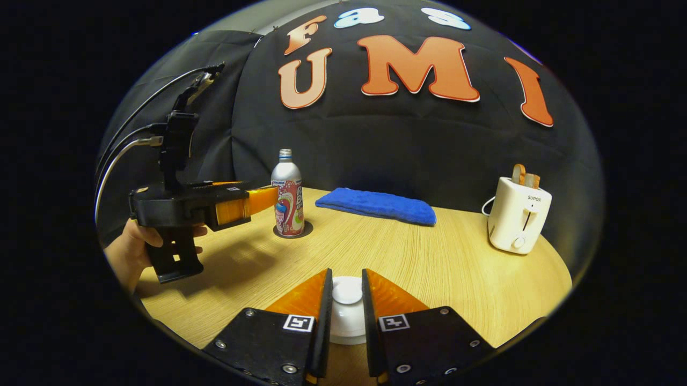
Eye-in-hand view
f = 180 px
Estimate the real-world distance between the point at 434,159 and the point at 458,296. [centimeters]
41.2 cm
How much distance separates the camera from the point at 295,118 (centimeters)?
60.1 cm
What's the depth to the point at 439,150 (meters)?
0.425 m
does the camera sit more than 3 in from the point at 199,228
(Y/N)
Y
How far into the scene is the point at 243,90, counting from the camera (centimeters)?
65.7 cm
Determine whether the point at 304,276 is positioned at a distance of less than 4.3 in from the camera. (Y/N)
N
